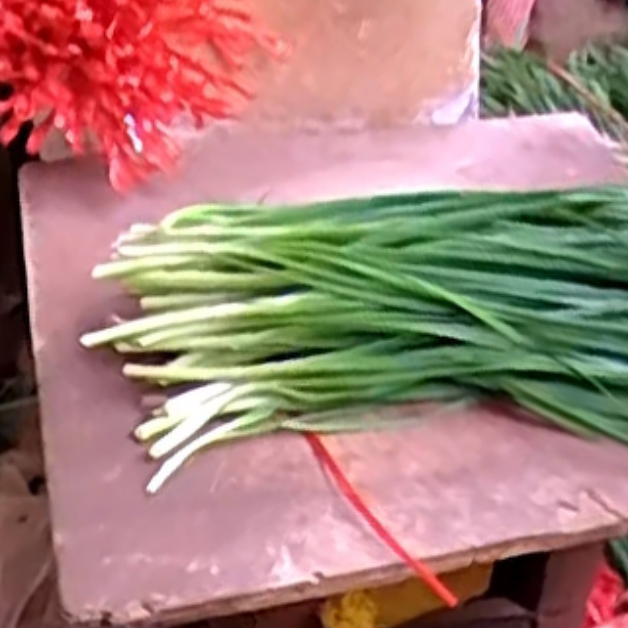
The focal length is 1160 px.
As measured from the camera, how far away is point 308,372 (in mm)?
660

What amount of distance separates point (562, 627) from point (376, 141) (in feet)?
1.532

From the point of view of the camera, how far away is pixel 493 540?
58.6cm

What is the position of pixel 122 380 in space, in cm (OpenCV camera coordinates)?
(-11.0, 3.9, 68.0)

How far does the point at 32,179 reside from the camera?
2.912 ft

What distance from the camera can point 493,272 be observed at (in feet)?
2.213

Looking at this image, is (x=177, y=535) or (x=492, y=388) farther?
(x=492, y=388)

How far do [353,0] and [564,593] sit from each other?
0.513 m

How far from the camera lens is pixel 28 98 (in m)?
0.805

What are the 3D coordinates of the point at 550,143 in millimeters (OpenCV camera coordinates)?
(213, -153, 1042)

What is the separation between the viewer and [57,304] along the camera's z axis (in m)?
0.753

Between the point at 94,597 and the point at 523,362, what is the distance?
0.268 m

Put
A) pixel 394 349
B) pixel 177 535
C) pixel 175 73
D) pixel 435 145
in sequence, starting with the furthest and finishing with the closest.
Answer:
pixel 435 145 → pixel 175 73 → pixel 394 349 → pixel 177 535

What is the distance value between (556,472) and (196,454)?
20.2cm

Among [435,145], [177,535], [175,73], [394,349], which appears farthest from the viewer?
[435,145]

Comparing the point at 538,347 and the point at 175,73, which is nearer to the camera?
the point at 538,347

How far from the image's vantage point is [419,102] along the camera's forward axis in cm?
107.6

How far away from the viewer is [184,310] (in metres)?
0.676

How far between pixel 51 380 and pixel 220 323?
0.106 metres

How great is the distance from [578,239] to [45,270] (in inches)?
13.76

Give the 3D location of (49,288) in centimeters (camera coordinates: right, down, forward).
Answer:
(-17.0, -1.6, 77.0)

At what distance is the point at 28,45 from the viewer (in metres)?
0.796
